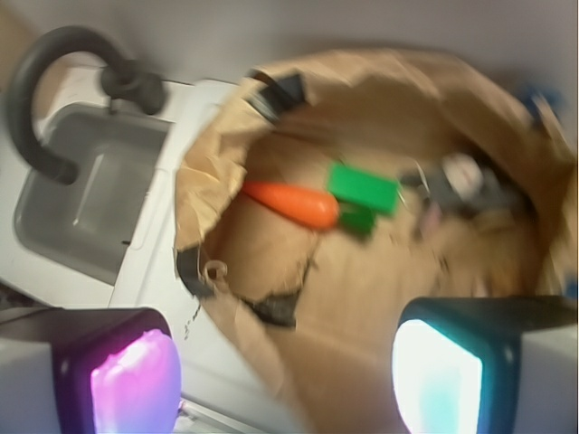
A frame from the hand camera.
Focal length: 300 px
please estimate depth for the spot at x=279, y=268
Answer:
From the viewpoint of this photo, the spot at x=279, y=268 is 0.262 metres away.
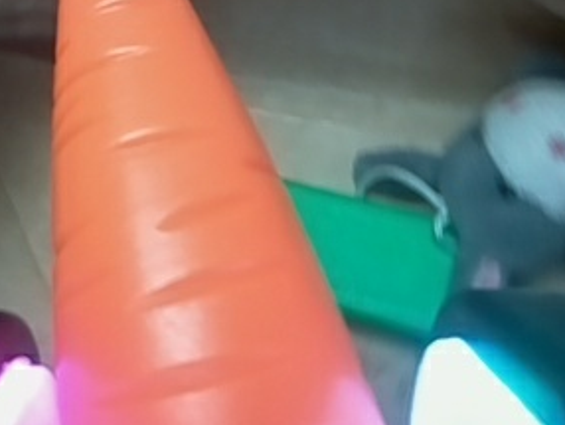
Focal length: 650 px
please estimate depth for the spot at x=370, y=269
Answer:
From the viewpoint of this photo, the spot at x=370, y=269 is 0.169 metres away.
